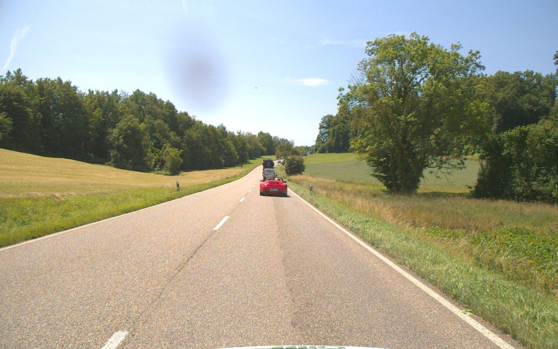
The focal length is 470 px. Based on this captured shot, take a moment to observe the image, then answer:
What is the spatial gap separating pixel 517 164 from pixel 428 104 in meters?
12.3

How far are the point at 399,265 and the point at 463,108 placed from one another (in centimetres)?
5724

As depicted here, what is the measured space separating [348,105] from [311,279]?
54.6m

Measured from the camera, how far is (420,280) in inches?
277

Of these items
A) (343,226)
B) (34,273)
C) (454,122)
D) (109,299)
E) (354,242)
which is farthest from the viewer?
(454,122)

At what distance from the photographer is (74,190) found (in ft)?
71.1

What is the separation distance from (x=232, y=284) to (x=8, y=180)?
60.1 feet

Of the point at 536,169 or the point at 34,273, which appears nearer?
the point at 34,273

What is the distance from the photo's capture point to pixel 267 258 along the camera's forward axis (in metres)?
8.43

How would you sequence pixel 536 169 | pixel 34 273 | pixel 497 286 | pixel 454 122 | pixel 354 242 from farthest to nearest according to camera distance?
pixel 454 122 > pixel 536 169 > pixel 354 242 > pixel 34 273 > pixel 497 286

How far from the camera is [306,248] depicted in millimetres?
9648

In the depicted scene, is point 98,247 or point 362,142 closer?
point 98,247

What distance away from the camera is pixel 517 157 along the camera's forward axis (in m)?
55.7

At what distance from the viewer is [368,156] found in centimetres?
6430

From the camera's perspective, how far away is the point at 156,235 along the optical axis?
36.7 feet

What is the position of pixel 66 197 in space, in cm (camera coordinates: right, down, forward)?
(-853, 95, 1849)

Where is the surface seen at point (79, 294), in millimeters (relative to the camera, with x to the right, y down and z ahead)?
(-2497, 1425, 5740)

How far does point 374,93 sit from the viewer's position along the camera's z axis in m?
59.3

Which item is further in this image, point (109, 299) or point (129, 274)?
point (129, 274)

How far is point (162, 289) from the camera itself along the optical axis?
6.08m

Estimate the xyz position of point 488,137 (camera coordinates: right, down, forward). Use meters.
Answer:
(25.49, -4.03, 58.43)

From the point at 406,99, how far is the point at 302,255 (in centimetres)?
5128

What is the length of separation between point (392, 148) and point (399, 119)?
3707 millimetres
